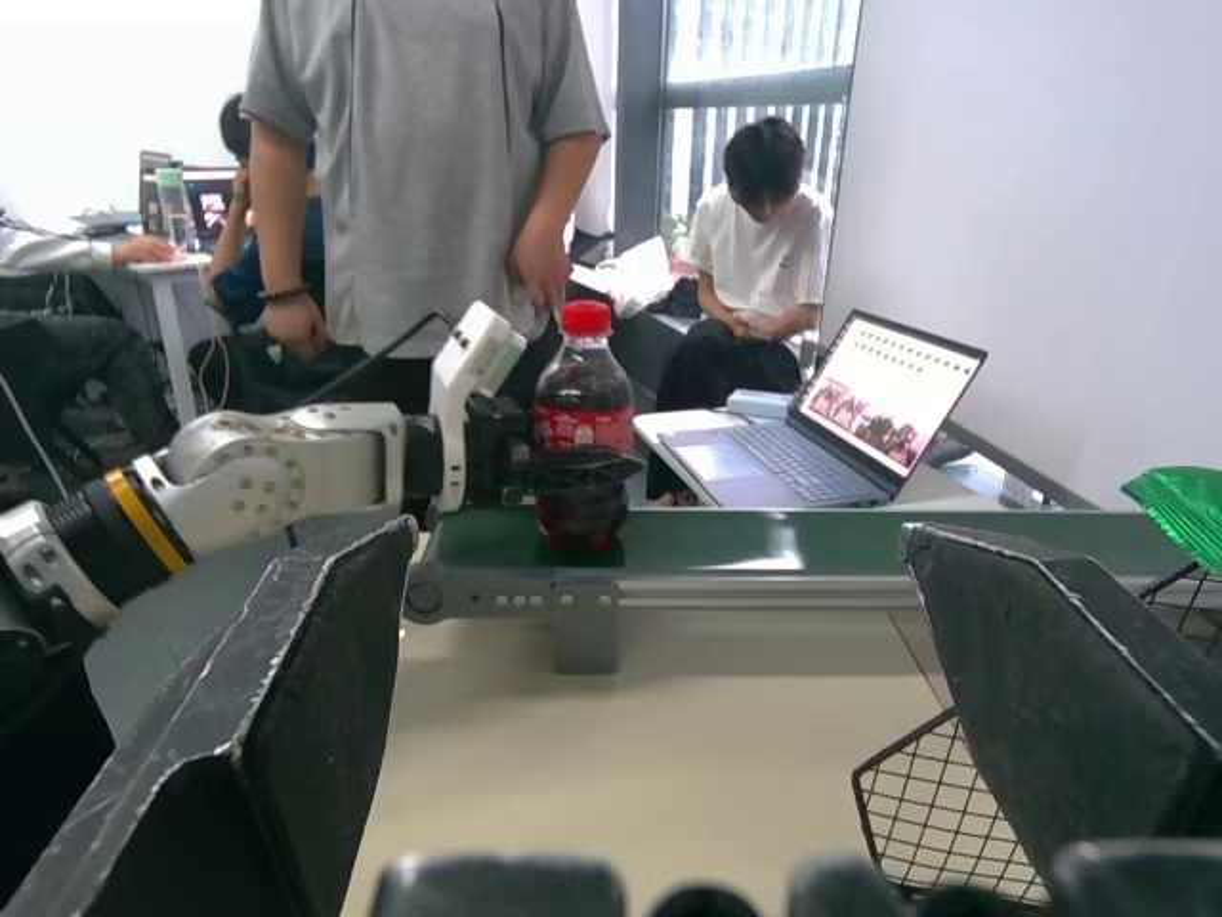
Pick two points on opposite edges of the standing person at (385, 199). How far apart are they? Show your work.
Actual size ≈ 44.1 cm
Opposite edges: (252, 199), (577, 199)
Apparent size = 577 - 252 = 325 px
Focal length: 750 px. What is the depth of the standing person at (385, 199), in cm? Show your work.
Depth = focal length * actual size / apparent size = 750 * 44.1 / 325 = 101.8 cm
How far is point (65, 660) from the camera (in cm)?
34.0
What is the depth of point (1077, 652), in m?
0.070
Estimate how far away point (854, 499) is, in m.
1.020
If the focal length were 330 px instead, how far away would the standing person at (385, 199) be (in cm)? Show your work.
Depth = focal length * actual size / apparent size = 330 * 44.1 / 325 = 44.8 cm
